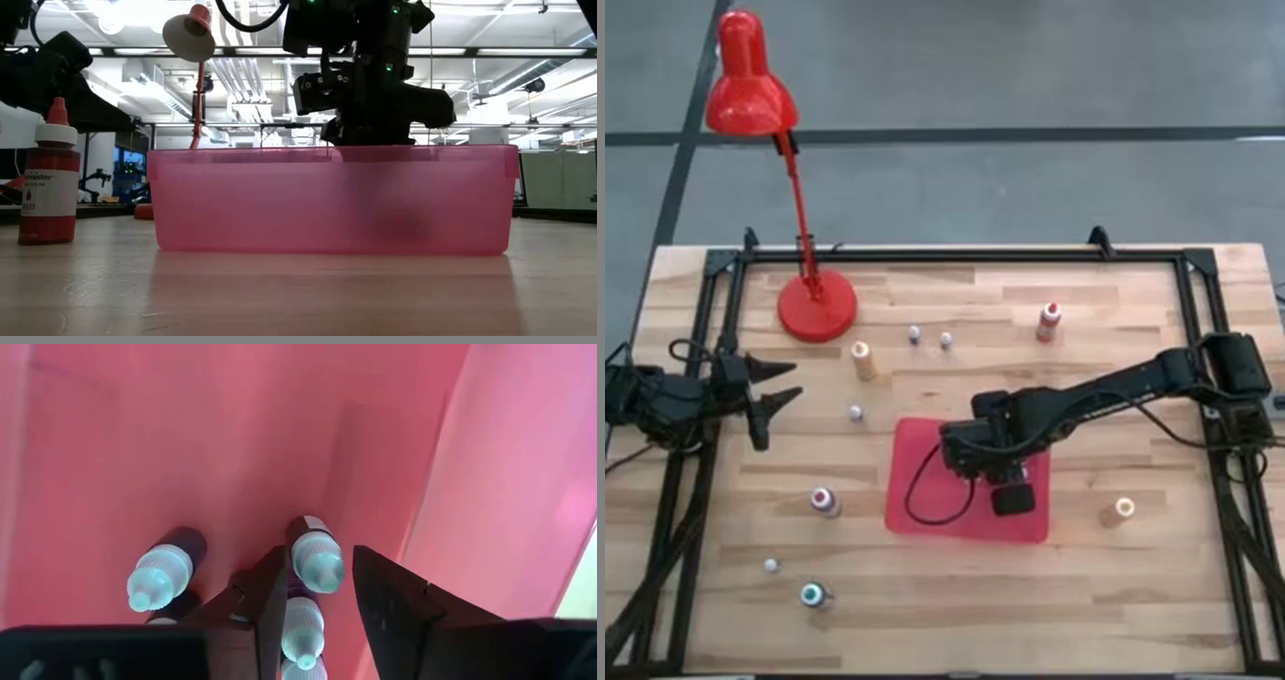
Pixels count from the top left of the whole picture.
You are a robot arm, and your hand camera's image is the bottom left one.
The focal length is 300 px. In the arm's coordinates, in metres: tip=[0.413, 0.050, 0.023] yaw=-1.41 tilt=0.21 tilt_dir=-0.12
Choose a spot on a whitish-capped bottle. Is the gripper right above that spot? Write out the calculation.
Whitish-capped bottle: pixel (314, 561)
Spot straight below the gripper: (327, 564)
Error right in the picture ≈ -0.006 m
Error up in the picture ≈ 0.005 m
Picture right, in the arm's axes = (cos(yaw), sin(yaw)) = (cos(-1.41), sin(-1.41)) = (0.160, -0.987)
Picture up, in the arm's axes = (-sin(yaw), cos(yaw)) = (0.987, 0.160)
Move = error right × picture right + error up × picture up = -0.006 × (0.160, -0.987) + 0.005 × (0.987, 0.160) = (0.004, 0.007) m
Goal = tip + move = (0.413, 0.050) + (0.004, 0.007) = (0.417, 0.057) m
Length of the move = √(0.004² + 0.007²) = 0.008 m
Lined up (within 0.02 m)? 0.008 < 0.02, so yes
